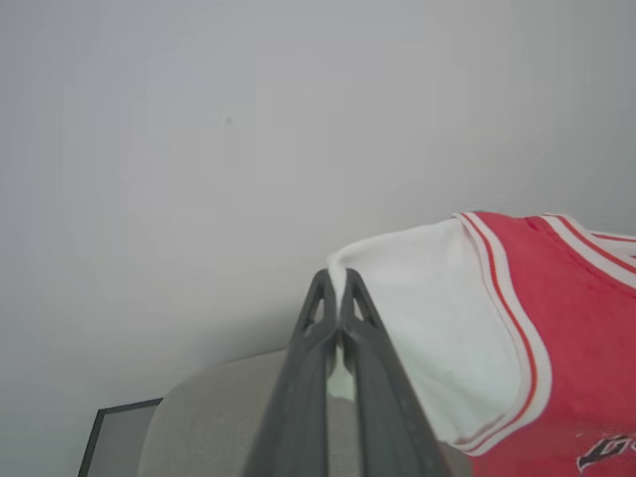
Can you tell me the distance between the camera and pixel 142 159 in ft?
1.41

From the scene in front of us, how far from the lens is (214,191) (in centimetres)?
46.7

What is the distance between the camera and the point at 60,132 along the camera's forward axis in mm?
396

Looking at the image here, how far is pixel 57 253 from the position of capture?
50.6 centimetres

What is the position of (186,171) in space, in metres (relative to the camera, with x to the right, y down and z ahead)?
(-0.176, -0.089, 0.444)

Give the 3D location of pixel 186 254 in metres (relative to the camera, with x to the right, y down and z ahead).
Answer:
(-0.213, 0.025, 0.544)

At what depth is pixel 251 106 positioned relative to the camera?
1.260 feet

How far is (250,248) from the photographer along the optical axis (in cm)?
54.4

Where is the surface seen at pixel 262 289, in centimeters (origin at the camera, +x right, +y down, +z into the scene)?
(-10.3, 9.3, 61.3)

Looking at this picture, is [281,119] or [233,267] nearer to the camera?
[281,119]

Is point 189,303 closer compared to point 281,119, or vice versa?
point 281,119

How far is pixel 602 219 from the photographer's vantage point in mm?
553

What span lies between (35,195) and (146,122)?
0.21 metres

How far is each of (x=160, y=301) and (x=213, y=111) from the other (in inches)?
15.28

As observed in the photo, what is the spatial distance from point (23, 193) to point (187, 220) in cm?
21.4

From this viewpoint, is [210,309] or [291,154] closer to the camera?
[291,154]

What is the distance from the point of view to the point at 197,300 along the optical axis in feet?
2.04

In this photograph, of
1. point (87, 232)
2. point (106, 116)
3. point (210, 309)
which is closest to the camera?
point (106, 116)

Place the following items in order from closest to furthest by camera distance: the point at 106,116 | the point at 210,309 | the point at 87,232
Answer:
the point at 106,116, the point at 87,232, the point at 210,309

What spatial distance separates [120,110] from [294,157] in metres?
0.21

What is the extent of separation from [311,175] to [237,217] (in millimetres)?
134

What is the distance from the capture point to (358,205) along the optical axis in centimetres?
49.3

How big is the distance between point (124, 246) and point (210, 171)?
0.20 meters
